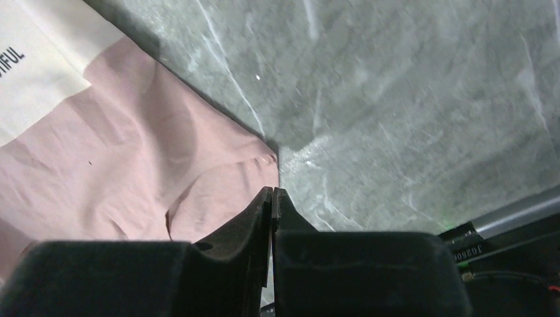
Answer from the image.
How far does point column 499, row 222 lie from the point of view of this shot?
About 0.165 meters from the camera.

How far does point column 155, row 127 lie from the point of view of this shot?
About 0.155 meters from the camera.

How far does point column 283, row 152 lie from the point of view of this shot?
About 0.162 meters from the camera.

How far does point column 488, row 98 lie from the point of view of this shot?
About 0.123 meters from the camera.

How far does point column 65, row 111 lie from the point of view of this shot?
About 0.173 meters from the camera.

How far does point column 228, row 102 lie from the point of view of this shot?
About 0.148 meters from the camera.

